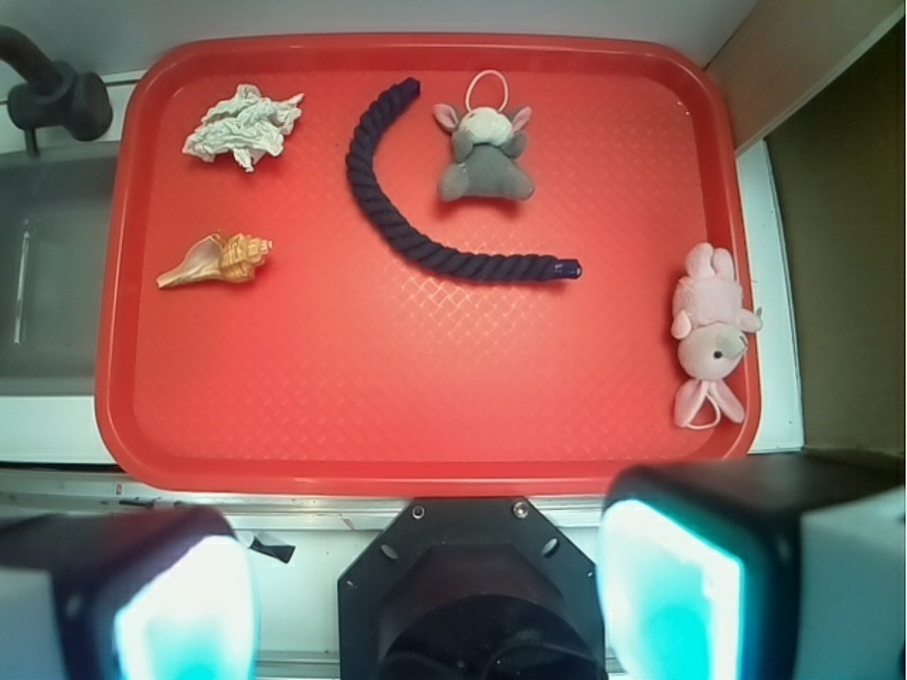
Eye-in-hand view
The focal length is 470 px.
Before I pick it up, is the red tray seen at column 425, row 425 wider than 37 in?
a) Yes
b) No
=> b)
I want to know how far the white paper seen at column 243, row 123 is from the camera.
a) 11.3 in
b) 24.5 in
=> a)
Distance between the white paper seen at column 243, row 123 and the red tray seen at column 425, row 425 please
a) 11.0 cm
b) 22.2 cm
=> b)
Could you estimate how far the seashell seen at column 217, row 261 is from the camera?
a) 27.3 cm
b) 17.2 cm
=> a)
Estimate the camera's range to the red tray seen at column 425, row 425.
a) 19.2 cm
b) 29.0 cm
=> b)
